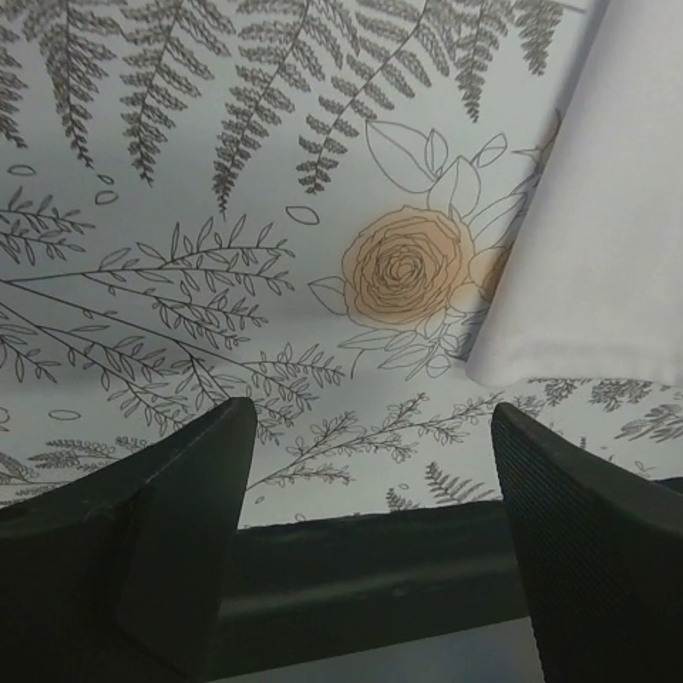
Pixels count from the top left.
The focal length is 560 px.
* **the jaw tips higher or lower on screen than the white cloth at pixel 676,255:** lower
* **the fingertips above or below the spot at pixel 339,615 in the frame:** above
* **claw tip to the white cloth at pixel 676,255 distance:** 12.4 cm
